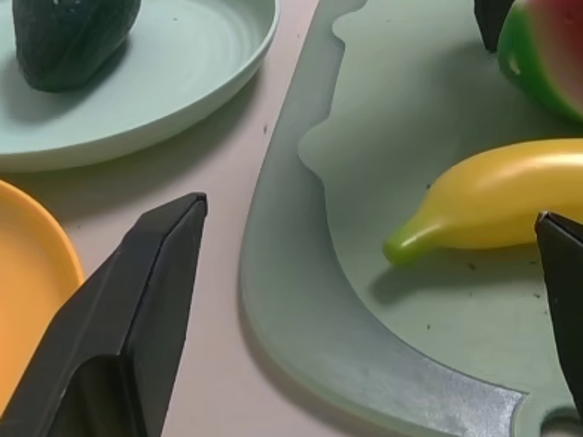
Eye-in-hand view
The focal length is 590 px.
1. how far behind the spot at [314, 256], depth-wise, is the spot at [296, 63]? (in inches)
About 3 inches
2. How far does the camera sit from the spot at [109, 295]? (in inches)
About 4 inches
3. checking depth order, the spot at [27, 146] or the spot at [371, 361] nearer the camera?
The spot at [371, 361]
4. What's the depth of the spot at [543, 402] in this frame? (in inches)
About 6 inches
5. Could you estimate how far the spot at [228, 292] is from the camera? (in inches)
About 8 inches
